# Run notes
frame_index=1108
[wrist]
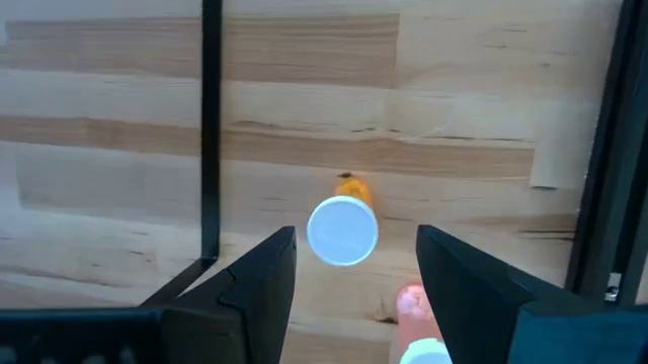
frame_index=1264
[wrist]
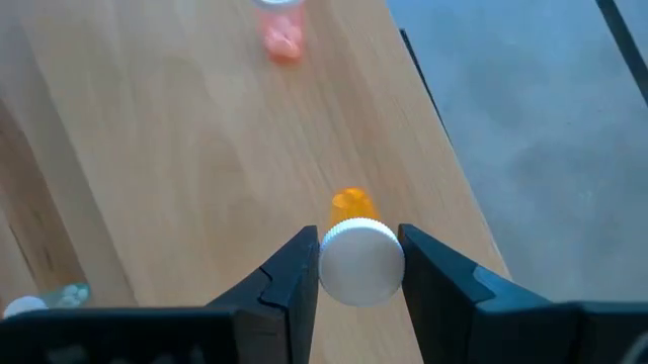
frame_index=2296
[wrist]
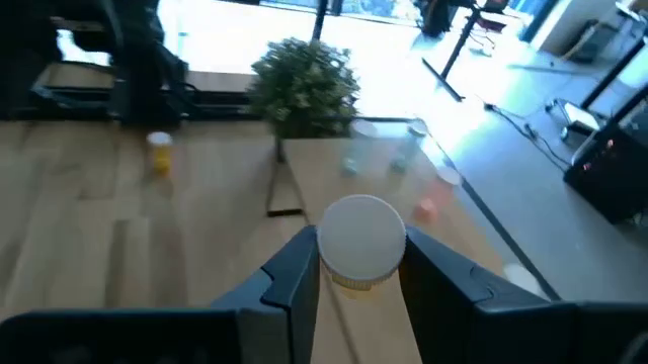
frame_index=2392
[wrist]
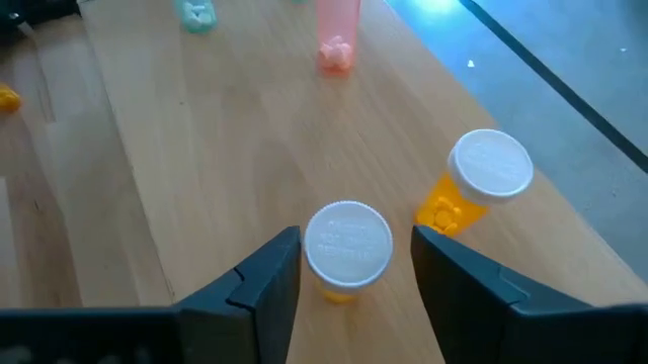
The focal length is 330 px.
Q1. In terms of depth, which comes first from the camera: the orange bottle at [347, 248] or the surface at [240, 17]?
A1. The orange bottle at [347, 248].

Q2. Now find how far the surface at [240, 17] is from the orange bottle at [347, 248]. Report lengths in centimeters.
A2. 20.1 cm.

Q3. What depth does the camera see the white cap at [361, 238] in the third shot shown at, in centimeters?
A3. 9.3 cm.

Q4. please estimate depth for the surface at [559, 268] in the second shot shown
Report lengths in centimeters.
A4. 121.0 cm.

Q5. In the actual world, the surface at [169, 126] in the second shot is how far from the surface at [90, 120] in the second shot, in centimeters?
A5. 4.3 cm.

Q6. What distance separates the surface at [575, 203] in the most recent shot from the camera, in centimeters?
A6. 123.8 cm.

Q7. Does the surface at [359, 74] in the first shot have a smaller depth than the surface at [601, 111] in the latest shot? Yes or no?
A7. Yes.

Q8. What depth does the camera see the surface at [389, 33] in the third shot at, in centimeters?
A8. 363.3 cm.

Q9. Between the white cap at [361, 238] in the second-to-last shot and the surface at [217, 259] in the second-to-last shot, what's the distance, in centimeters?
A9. 38.5 cm.

